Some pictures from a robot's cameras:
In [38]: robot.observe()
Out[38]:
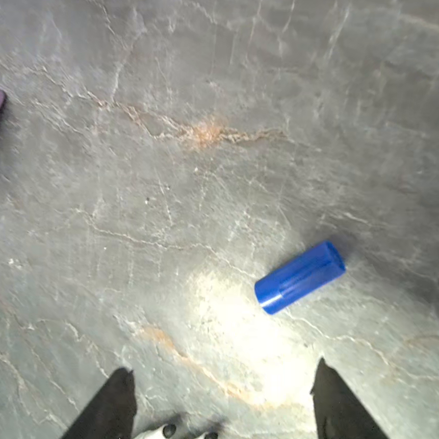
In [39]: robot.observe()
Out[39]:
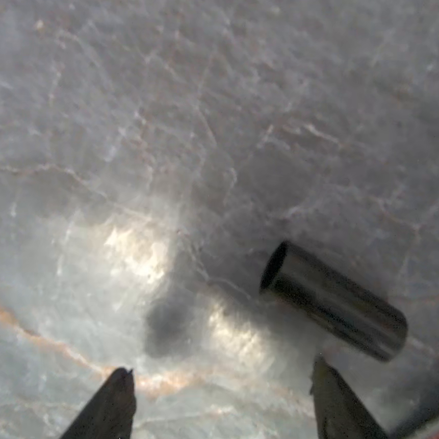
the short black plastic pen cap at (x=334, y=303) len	39 mm
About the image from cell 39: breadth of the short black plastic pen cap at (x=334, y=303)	13 mm
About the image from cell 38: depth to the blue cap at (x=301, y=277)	128 mm
